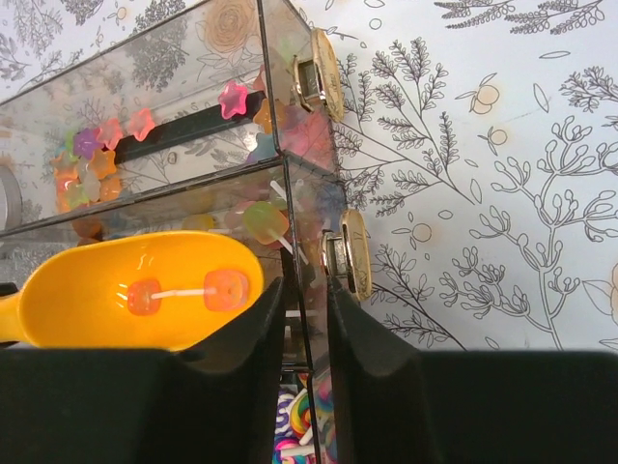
### Are the gripper fingertips closer than 20 centimeters to the scoop at (71, 304)? (yes/no)
yes

